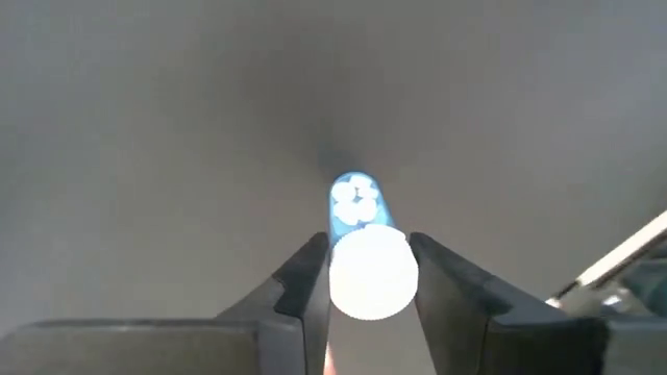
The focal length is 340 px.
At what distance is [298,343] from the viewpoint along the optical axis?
5.7 centimetres

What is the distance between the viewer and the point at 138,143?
14.1 centimetres

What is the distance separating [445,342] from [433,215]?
12.3 centimetres

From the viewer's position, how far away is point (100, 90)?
0.129m

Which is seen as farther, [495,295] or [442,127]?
[442,127]

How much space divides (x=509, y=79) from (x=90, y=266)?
0.223 meters

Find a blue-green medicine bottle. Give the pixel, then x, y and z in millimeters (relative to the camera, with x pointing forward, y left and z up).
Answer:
[357,203], at (126, -8, -5)

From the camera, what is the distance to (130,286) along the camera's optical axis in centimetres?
17.1

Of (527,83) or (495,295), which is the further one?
(527,83)

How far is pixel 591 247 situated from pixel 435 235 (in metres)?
0.129

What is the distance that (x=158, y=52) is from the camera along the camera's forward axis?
128 millimetres

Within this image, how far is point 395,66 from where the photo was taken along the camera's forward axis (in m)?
0.150

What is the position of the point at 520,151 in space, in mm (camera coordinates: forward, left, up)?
(187, -103, 22)

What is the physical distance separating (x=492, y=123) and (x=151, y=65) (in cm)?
15.9

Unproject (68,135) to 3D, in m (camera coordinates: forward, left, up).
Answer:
(0.134, 0.107, 0.022)

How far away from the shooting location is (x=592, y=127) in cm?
19.0

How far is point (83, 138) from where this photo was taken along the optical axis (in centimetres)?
13.5
